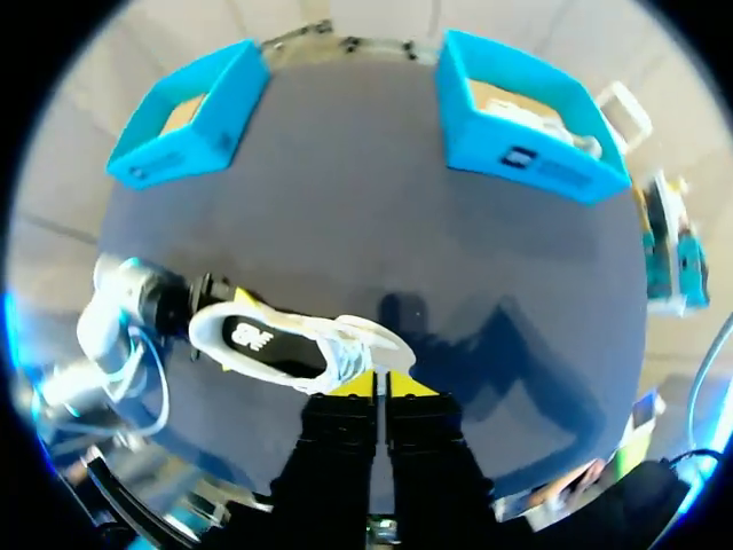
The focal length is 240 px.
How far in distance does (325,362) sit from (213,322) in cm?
15.7

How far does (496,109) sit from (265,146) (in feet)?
1.38

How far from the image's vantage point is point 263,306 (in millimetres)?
328

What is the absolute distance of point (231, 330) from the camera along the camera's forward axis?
28.5cm

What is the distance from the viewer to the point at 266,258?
342mm

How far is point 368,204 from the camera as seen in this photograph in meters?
0.36

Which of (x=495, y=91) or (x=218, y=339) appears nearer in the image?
(x=218, y=339)

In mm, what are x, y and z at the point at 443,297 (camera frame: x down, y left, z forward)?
(23, -89, 346)

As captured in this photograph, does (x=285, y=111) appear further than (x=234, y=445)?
Yes

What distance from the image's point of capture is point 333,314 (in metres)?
0.34

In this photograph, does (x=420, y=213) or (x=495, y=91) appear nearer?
(x=420, y=213)

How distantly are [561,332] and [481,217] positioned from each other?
0.26 meters

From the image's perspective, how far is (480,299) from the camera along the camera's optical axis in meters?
0.35

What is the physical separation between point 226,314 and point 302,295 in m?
0.12

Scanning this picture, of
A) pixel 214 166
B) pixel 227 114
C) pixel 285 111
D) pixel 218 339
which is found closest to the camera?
pixel 218 339

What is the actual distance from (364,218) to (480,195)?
0.20m

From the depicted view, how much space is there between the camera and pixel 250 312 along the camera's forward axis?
255 millimetres

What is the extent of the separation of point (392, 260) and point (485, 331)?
17.9 centimetres

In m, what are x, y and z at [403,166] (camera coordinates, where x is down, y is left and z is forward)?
(-0.190, -0.034, 0.366)

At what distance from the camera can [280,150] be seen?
0.36 metres

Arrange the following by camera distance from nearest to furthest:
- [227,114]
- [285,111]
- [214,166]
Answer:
[227,114] < [214,166] < [285,111]

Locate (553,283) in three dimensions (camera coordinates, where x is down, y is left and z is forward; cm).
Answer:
(0.3, -30.8, 35.6)

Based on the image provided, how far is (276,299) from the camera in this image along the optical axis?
0.34 meters
